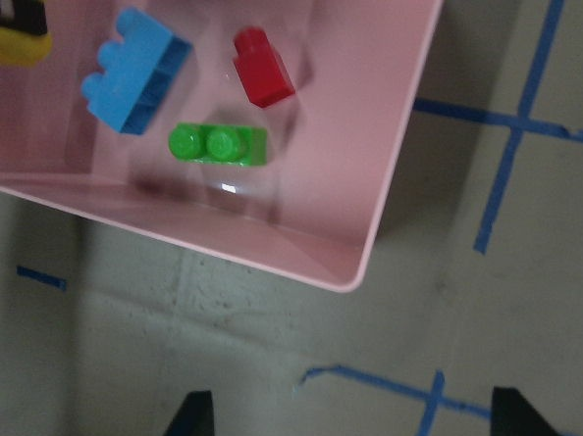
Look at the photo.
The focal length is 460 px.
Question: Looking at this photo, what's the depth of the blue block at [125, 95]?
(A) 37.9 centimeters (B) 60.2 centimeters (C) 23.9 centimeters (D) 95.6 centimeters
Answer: A

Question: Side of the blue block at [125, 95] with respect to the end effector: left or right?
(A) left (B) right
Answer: A

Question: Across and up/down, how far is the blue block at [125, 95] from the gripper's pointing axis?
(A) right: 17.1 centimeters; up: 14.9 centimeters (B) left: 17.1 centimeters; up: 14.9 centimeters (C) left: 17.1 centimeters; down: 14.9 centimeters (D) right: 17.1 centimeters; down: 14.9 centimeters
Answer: B

